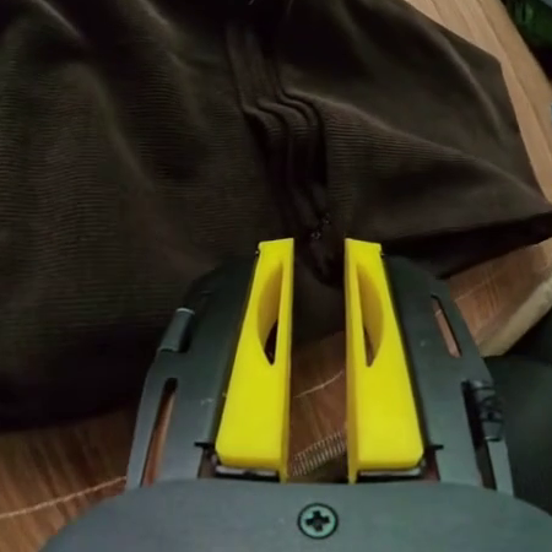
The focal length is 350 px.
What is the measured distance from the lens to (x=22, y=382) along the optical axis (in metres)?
0.105

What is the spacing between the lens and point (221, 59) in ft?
0.647

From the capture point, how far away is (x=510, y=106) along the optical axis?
1.192ft

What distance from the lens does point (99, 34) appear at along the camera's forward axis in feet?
0.492

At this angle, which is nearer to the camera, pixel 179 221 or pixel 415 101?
pixel 179 221

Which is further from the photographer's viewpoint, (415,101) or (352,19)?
(415,101)

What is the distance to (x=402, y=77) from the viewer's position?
0.889 ft

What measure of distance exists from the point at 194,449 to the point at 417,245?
21.9cm

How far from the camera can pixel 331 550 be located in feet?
0.145

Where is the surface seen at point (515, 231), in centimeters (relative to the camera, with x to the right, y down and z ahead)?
(23.9, -4.2, 29.2)

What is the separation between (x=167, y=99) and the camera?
173 millimetres

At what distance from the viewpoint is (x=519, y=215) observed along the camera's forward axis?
0.280 m

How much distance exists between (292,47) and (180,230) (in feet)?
0.496

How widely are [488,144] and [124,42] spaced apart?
0.369 meters

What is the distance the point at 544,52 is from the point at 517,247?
3.244 ft

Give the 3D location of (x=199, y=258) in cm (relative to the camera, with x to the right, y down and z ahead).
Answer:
(-3.7, -0.8, 16.7)

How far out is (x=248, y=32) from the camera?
20.4 centimetres

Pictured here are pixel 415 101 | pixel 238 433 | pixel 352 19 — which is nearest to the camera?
pixel 238 433

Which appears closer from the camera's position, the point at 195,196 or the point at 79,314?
the point at 79,314

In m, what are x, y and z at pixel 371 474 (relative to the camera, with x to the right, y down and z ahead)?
(0.018, 0.040, 0.062)

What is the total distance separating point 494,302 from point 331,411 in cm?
22.3

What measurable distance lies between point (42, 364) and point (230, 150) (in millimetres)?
145

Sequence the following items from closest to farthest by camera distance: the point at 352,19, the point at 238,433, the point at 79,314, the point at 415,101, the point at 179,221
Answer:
the point at 238,433 → the point at 79,314 → the point at 179,221 → the point at 352,19 → the point at 415,101
